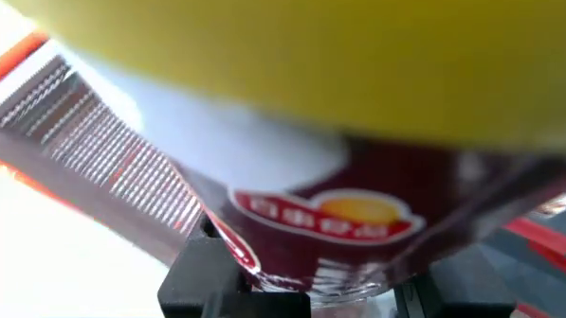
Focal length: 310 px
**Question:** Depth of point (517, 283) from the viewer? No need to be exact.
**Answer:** 93 centimeters.

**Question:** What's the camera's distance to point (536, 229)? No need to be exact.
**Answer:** 64 centimeters or so.

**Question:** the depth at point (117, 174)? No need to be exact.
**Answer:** It's 46 centimeters away.

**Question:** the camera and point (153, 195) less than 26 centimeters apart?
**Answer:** no

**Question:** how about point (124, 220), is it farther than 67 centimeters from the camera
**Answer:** no

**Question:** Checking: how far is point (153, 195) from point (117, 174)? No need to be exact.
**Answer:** Looks like 7 centimeters.

